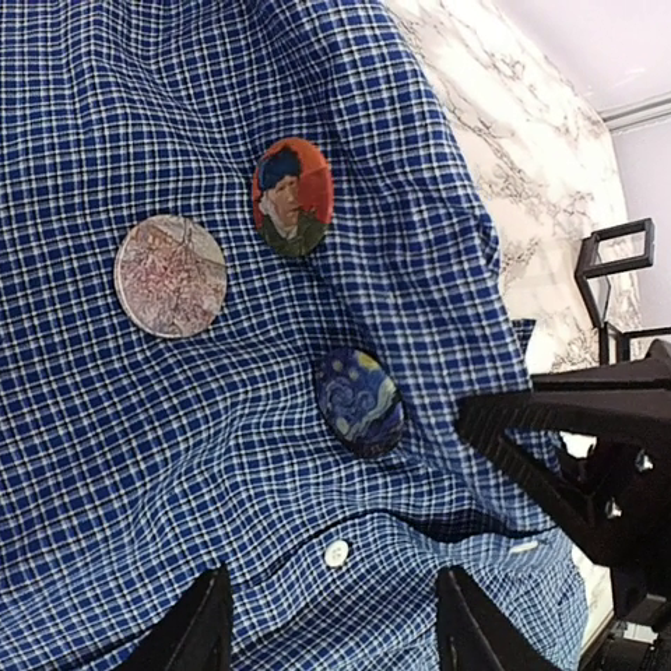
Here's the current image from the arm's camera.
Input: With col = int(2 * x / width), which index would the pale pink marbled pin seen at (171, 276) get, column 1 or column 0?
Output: column 0
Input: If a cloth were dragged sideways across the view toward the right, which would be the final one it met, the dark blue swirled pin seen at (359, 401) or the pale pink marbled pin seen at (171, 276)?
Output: the dark blue swirled pin
